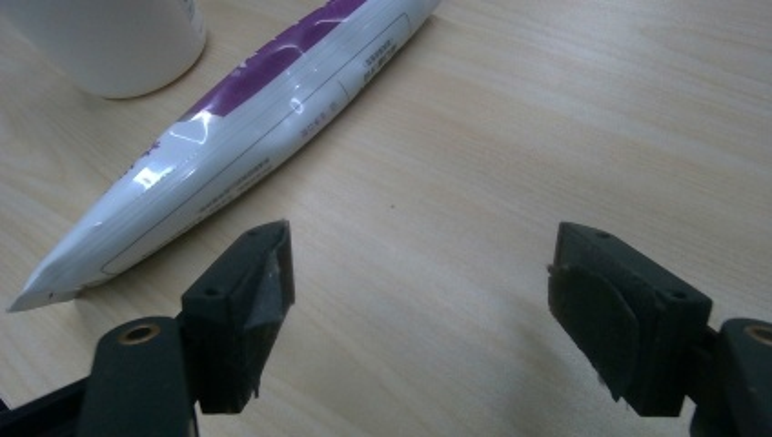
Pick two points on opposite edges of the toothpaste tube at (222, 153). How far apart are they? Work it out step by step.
True span ≈ 3.1 cm
Endpoints: (187, 113), (249, 184)
Span in pixels = √((249 − 187)² + (184 − 113)²) = 94 px
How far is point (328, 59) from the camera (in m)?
0.15
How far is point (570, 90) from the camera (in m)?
0.16
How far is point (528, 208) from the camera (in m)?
0.14
